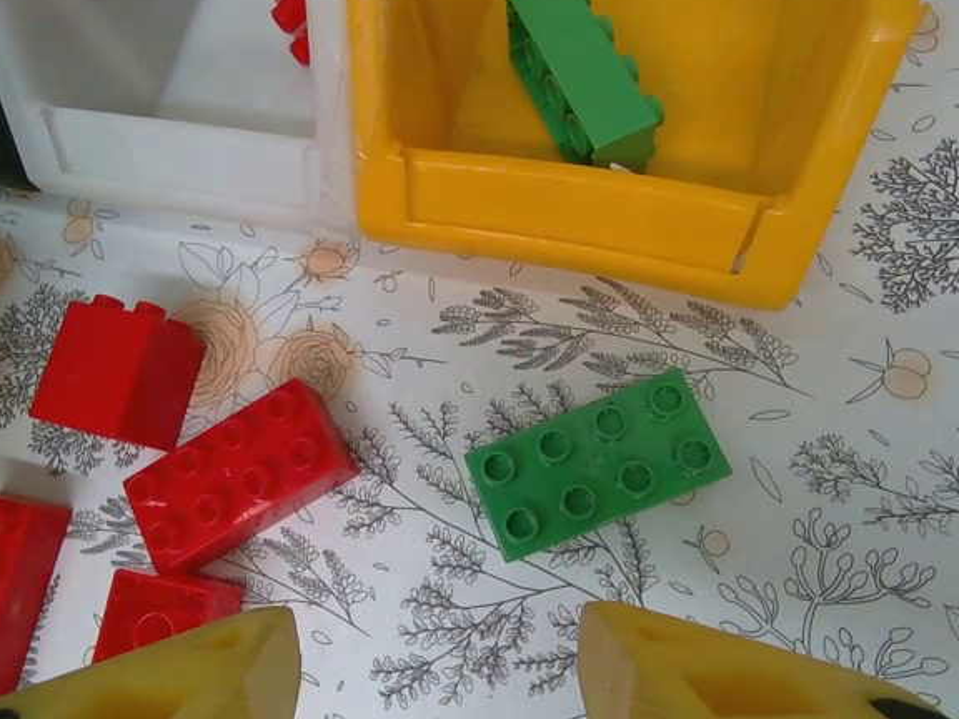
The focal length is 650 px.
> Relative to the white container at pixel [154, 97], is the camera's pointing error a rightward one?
Yes
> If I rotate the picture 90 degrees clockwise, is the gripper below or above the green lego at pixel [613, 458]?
Above
